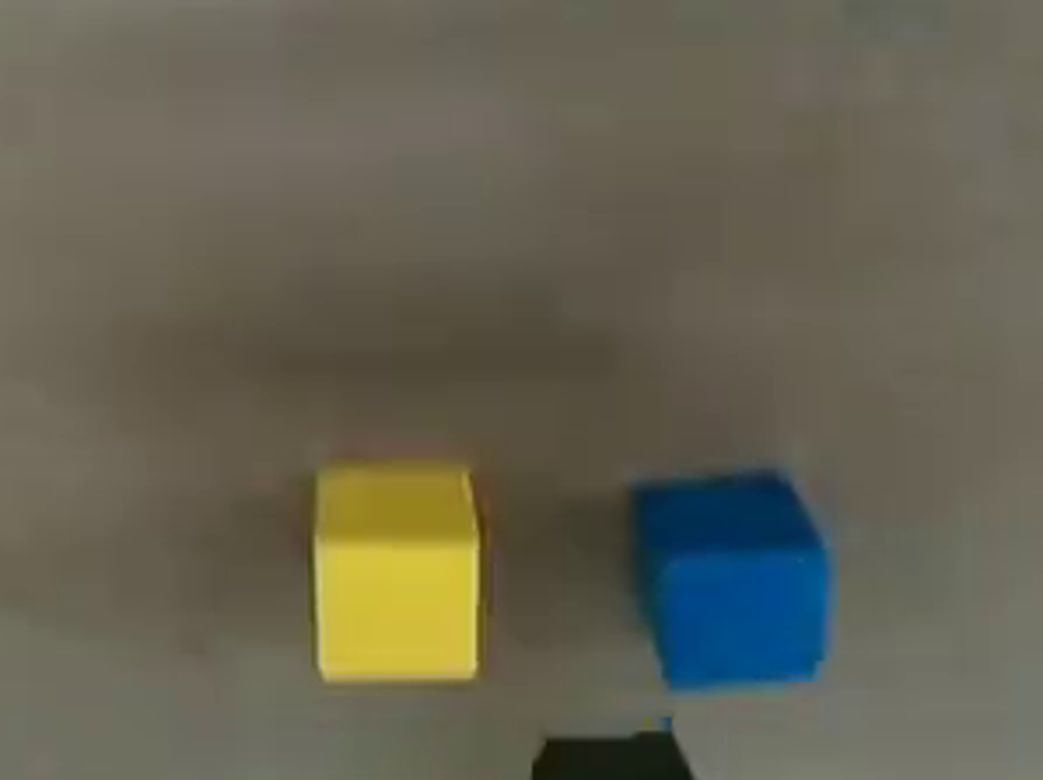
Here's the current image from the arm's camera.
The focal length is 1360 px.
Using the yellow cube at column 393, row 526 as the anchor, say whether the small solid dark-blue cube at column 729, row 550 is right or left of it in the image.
right
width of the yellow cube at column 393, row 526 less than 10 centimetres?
Yes.
